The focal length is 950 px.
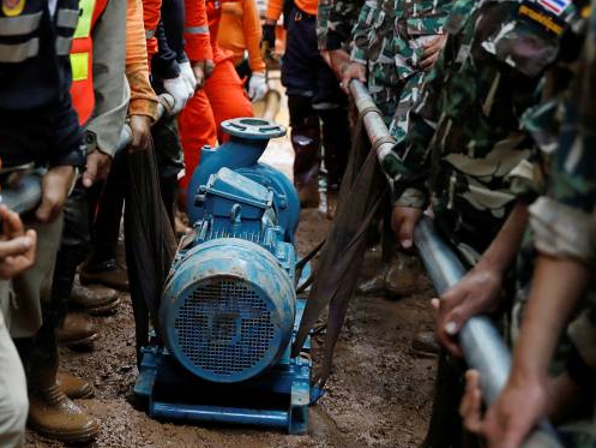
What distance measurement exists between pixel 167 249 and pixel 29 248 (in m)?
2.02

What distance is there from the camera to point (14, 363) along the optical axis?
2252 millimetres

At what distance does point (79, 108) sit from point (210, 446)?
1529 millimetres

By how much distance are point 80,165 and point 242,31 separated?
5.71 meters

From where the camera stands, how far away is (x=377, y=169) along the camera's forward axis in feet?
11.5

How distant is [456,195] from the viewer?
2846 millimetres

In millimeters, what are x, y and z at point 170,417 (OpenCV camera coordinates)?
(-547, 833, 4086)

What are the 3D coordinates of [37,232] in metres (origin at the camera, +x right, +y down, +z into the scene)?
(-0.81, 0.03, 2.93)

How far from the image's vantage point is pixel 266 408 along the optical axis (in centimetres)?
416

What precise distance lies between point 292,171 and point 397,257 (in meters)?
3.15

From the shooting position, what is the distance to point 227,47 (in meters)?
8.41

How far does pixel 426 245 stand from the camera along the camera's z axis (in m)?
2.84

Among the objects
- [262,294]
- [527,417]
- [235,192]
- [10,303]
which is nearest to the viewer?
[527,417]

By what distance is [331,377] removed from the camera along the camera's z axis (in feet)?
15.6

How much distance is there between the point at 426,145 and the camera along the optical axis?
3.08 m

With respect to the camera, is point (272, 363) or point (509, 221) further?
point (272, 363)

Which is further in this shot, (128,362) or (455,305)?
(128,362)

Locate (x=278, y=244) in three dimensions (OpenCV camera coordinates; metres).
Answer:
(-0.10, 0.10, 4.70)

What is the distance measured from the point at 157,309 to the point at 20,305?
3.53 ft

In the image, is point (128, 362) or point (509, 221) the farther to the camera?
point (128, 362)

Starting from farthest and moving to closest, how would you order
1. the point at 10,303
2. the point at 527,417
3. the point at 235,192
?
the point at 235,192 > the point at 10,303 > the point at 527,417

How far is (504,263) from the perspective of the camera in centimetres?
225

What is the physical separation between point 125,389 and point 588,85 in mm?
3206
